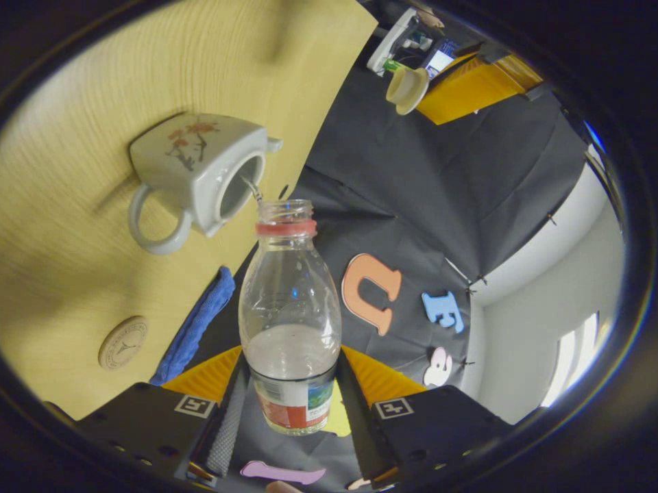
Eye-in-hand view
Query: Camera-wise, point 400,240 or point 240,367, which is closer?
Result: point 240,367
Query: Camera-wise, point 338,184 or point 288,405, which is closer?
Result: point 288,405
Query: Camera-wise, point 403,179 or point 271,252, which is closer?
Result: point 271,252
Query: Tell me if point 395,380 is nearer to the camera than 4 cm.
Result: No
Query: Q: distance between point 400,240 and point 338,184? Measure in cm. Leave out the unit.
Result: 50.2
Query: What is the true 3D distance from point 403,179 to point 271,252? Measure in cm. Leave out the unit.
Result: 114.4
